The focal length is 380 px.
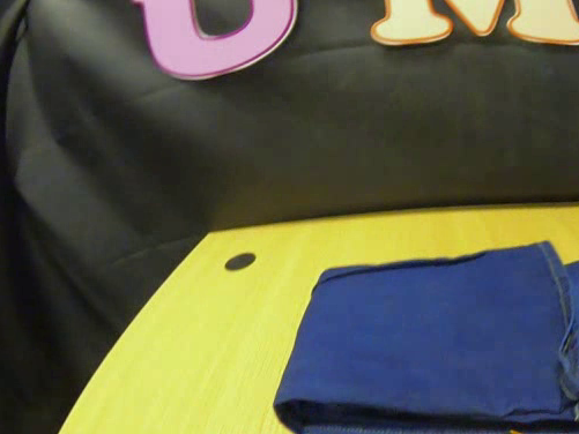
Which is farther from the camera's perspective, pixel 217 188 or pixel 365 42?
pixel 217 188

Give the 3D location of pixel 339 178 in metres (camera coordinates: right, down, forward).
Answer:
(0.070, -0.065, 0.540)

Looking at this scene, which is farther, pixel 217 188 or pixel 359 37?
pixel 217 188

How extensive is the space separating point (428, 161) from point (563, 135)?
0.205 metres

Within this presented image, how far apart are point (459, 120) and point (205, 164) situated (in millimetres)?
378

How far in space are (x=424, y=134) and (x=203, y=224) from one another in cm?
38.9

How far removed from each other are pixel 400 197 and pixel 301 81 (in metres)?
0.242

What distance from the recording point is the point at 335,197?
555mm

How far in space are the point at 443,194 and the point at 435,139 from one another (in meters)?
0.098

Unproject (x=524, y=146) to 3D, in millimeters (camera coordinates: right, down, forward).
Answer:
(315, -131, 439)

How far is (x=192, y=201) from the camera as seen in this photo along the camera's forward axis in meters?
0.613

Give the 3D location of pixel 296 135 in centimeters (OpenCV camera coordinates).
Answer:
(0.4, -13.2, 52.1)

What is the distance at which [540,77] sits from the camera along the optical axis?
1.266 ft

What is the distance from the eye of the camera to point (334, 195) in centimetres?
55.4

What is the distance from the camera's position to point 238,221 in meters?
0.617

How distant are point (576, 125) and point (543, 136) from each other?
55 mm

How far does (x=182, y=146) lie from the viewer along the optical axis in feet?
1.852

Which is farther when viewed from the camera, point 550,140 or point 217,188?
point 217,188

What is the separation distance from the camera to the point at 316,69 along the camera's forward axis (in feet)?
1.514

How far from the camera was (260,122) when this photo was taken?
520 millimetres

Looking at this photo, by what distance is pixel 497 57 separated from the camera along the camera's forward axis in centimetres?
39.2
